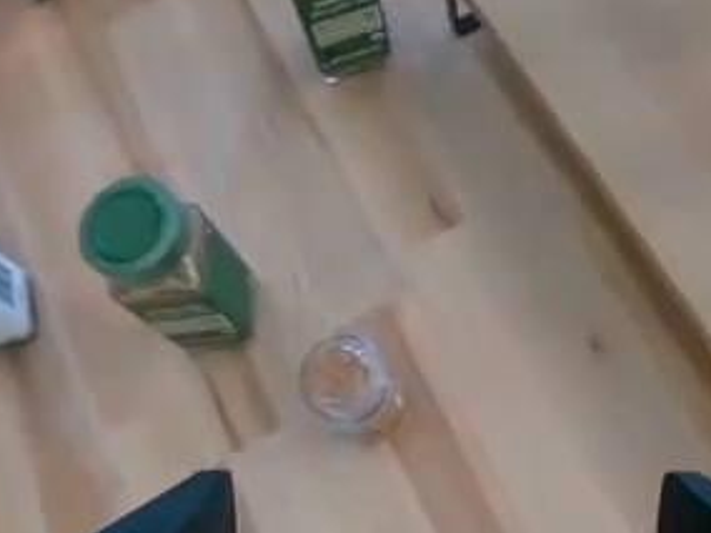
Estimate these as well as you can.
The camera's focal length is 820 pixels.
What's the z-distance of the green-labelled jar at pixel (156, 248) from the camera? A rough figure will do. 33 centimetres.
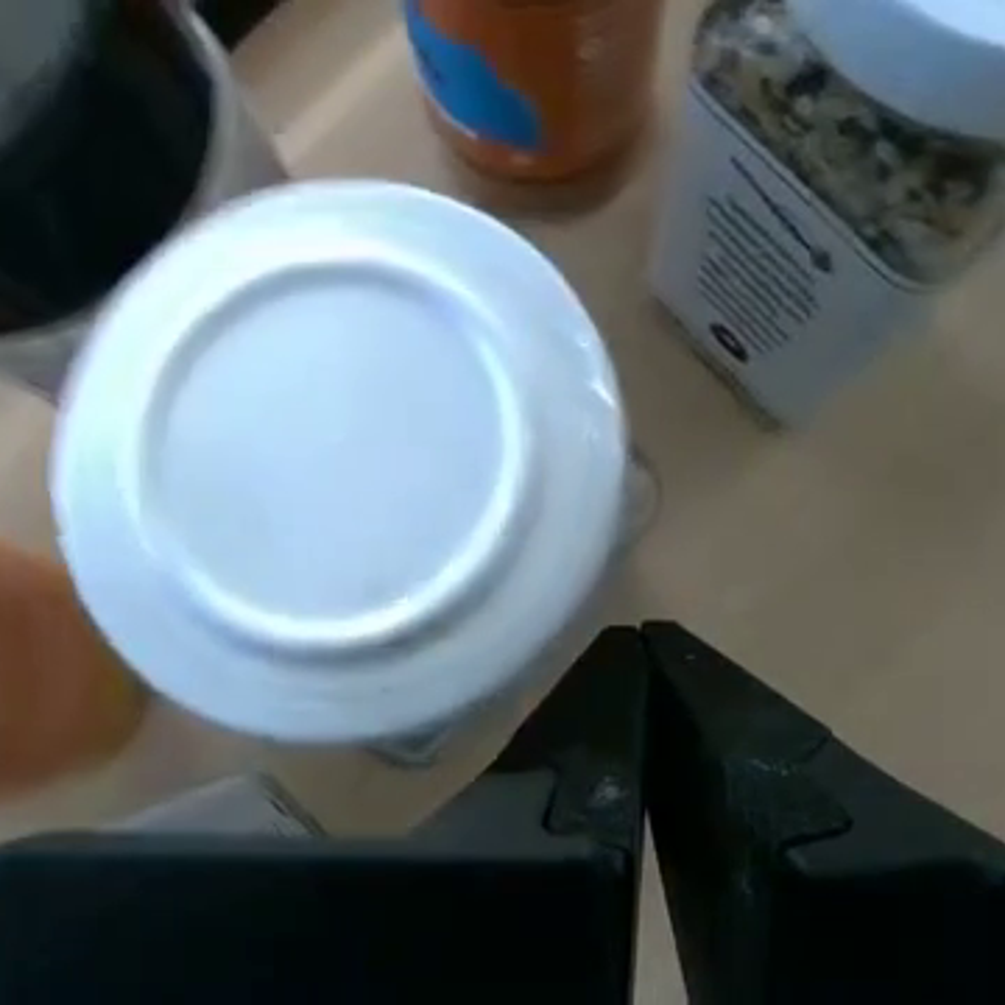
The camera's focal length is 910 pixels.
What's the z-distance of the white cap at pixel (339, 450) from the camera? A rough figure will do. 7 centimetres.
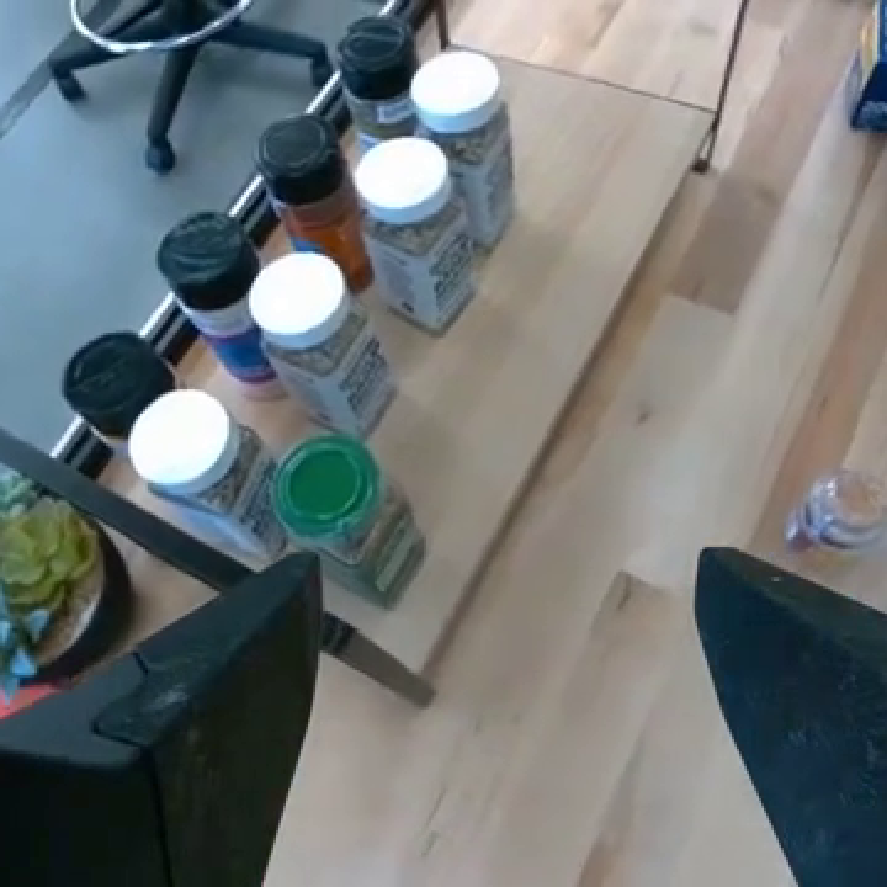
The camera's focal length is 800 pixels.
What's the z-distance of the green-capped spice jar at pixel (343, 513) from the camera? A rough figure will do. 31 centimetres.
